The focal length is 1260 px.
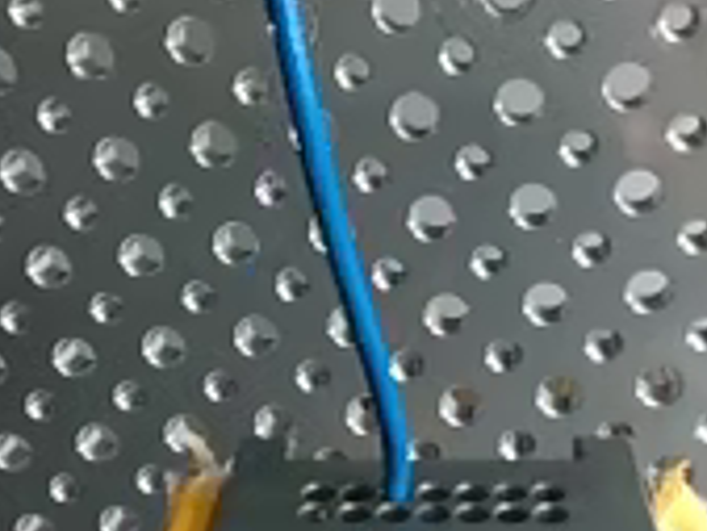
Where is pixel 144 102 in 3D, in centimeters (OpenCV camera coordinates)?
(-4.1, -3.2, 25.0)

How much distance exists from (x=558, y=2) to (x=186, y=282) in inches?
3.63

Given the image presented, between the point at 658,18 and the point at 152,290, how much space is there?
0.370ft

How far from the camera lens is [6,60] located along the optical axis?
0.825 feet

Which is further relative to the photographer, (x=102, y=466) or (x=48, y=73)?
(x=102, y=466)

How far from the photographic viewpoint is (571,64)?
9.14 inches

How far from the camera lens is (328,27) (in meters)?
0.238

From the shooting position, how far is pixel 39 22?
24.7 centimetres

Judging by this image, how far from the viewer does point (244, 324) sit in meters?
0.260

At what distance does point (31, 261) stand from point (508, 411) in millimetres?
103

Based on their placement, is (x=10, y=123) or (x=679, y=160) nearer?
(x=679, y=160)

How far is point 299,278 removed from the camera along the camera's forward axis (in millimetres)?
256

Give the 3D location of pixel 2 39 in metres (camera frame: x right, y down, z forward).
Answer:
(-0.067, -0.043, 0.249)

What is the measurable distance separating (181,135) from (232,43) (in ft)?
0.068

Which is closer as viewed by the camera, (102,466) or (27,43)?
(27,43)

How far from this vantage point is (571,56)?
232 millimetres

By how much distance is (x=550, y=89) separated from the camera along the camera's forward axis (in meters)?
0.234
